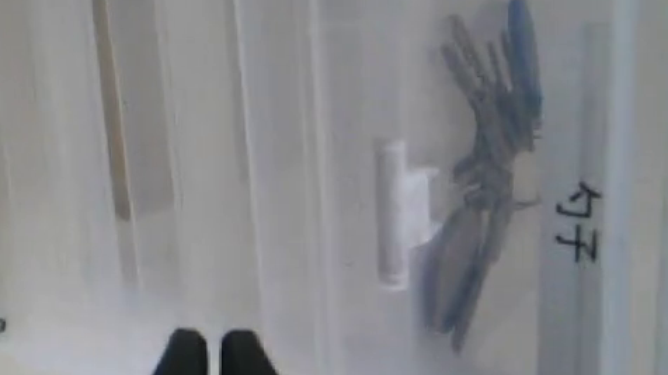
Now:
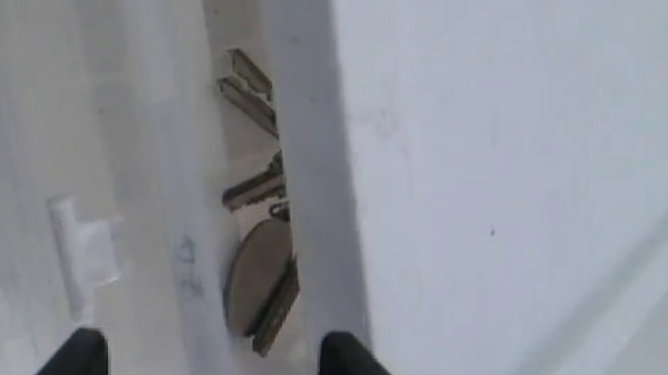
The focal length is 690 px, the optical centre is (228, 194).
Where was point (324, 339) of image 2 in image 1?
on the gripper
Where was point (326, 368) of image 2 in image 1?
on the gripper
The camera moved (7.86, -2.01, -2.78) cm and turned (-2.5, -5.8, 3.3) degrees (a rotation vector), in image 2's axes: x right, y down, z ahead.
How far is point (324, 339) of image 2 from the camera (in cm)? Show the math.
Match in image 1: it moves with the camera, so can't triangulate
Depth by eye ≈ 11.4 cm
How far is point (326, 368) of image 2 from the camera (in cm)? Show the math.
Match in image 1: it moves with the camera, so can't triangulate
Depth by eye ≈ 11.0 cm
